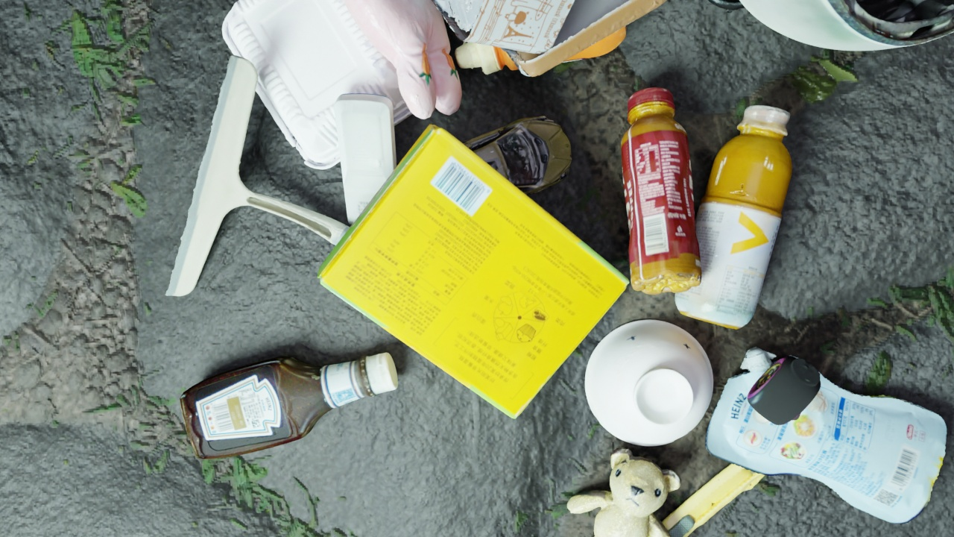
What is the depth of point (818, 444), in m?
0.594
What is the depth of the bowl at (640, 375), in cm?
60.6
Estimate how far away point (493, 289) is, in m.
0.545
